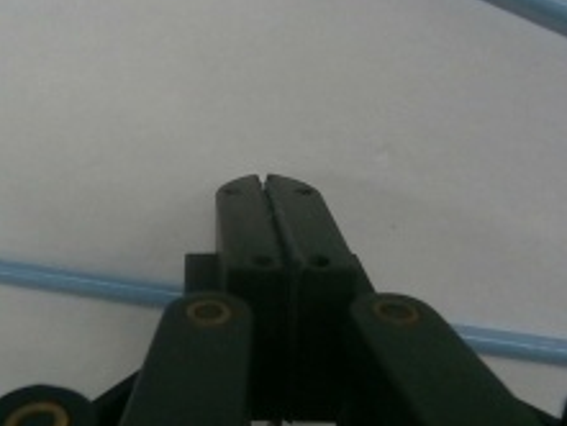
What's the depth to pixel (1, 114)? 119mm
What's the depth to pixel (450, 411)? 53mm
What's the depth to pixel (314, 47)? 117mm
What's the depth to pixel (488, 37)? 115mm
